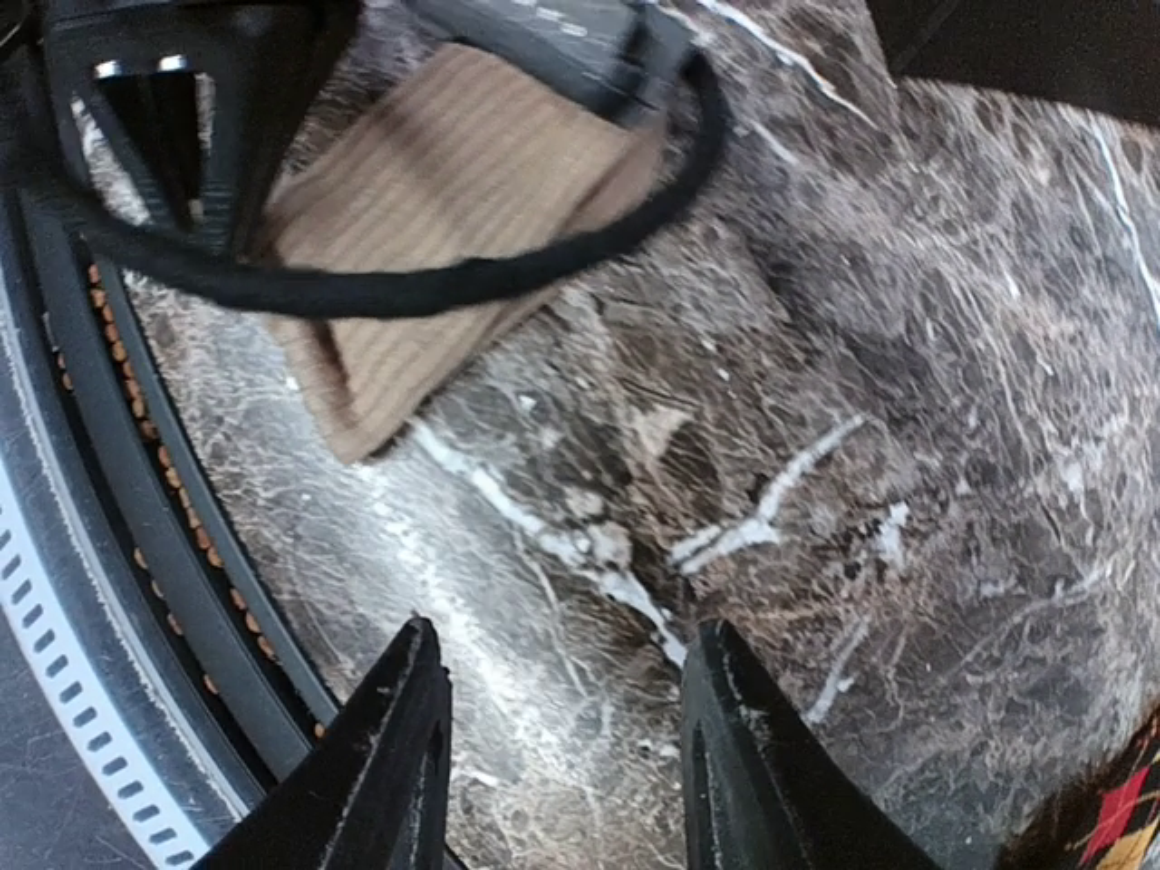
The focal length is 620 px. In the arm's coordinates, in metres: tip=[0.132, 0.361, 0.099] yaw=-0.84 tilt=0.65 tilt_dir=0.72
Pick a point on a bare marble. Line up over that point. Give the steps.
Bare marble: pixel (562, 762)
Going straight down, the gripper lands at: (569, 558)
Offset right in the image ≈ -0.002 m
Offset up in the image ≈ -0.064 m
Image right, in the arm's axes = (cos(yaw), sin(yaw)) = (cos(-0.84), sin(-0.84)) = (0.667, -0.745)
Image up, in the arm's axes = (-sin(yaw), cos(yaw)) = (0.745, 0.667)
Move = offset right · image right + offset up · image up = -0.002 · (0.667, -0.745) + (-0.064) · (0.745, 0.667) = (-0.049, -0.041) m
Goal = tip + move = (0.132, 0.361) + (-0.049, -0.041) = (0.083, 0.320) m
Length of the move = √((-0.049)² + (-0.041)²) = 0.064 m
Lined up to begin with (within 0.02 m)? 0.064 ≥ 0.02, so no
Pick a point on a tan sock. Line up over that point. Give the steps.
Tan sock: pixel (435, 236)
Going straight down, the gripper lands at: (569, 558)
Offset right in the image ≈ -0.038 m
Offset up in the image ≈ 0.091 m
Image right, in the arm's axes = (cos(yaw), sin(yaw)) = (cos(-0.84), sin(-0.84)) = (0.667, -0.745)
Image up, in the arm's axes = (-sin(yaw), cos(yaw)) = (0.745, 0.667)
Move = offset right · image right + offset up · image up = -0.038 · (0.667, -0.745) + 0.091 · (0.745, 0.667) = (0.042, 0.089) m
Goal = tip + move = (0.132, 0.361) + (0.042, 0.089) = (0.174, 0.450) m
Length of the move = √(0.042² + 0.089²) = 0.098 m
Lined up to begin with (within 0.02 m)? 0.098 ≥ 0.02, so no
